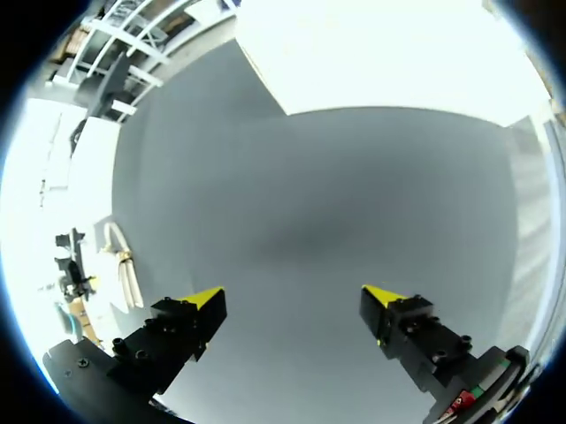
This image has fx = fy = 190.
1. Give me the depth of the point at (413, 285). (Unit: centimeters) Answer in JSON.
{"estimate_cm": 18.2}
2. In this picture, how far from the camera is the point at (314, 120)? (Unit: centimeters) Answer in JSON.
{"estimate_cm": 21.0}
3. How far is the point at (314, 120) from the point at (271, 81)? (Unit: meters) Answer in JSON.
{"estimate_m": 0.079}
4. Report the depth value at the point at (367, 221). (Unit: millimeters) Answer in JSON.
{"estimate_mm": 197}
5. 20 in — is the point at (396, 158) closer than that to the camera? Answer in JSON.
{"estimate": true}
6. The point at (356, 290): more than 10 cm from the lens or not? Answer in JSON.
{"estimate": true}
